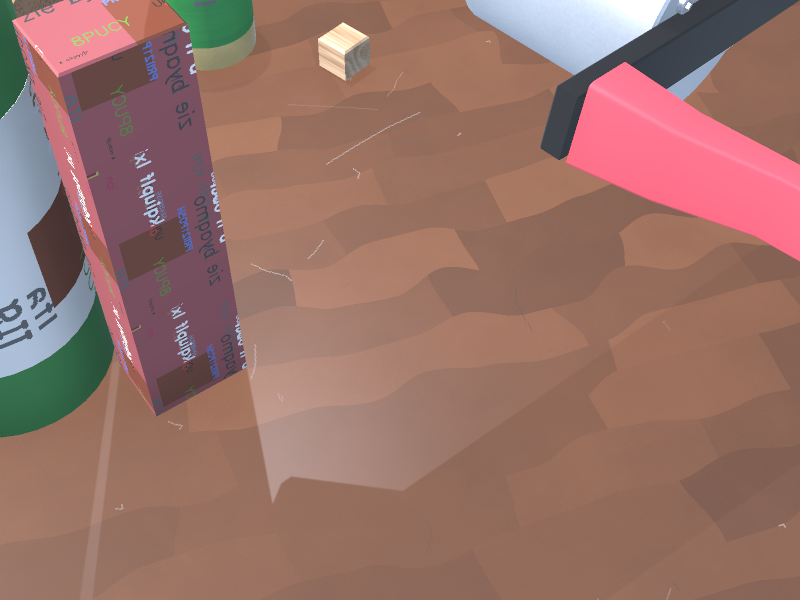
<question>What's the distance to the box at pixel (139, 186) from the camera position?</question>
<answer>39.9 cm from the camera.</answer>
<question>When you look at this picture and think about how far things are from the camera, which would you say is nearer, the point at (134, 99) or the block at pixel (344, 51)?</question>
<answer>The point at (134, 99), by the look of it.</answer>
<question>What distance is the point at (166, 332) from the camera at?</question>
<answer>Looks like 45.9 cm.</answer>
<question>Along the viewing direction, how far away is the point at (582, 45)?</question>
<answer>Depth: 27.6 cm.</answer>
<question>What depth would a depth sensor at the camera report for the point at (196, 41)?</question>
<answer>Roughly 62.2 cm.</answer>
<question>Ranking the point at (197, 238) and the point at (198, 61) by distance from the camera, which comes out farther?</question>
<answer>The point at (198, 61), it's more distant.</answer>
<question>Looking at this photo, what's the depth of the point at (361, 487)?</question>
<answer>That's 47.1 cm.</answer>
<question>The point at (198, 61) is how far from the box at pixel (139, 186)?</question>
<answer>Roughly 25.1 cm.</answer>
